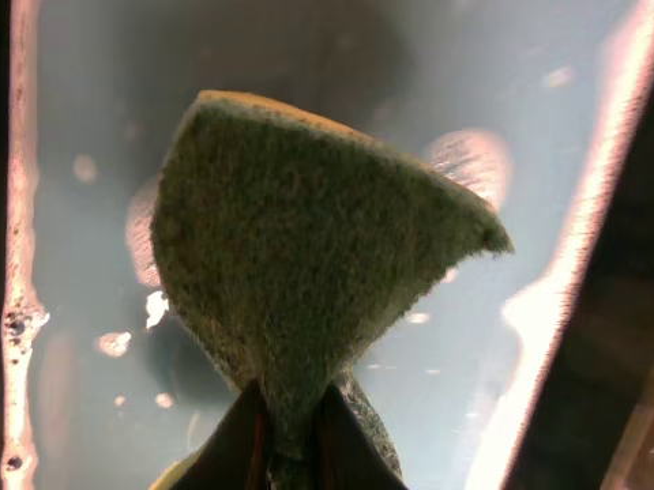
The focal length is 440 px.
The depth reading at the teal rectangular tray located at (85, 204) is 0.117 m.
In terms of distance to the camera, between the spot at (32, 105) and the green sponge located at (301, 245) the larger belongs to the spot at (32, 105).
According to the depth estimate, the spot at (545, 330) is 0.160 m from the camera.
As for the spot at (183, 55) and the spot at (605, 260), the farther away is the spot at (605, 260).
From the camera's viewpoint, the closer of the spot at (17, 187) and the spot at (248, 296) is the spot at (248, 296).
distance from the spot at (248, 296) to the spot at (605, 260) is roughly 0.129 m
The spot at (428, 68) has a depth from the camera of 0.126 m.
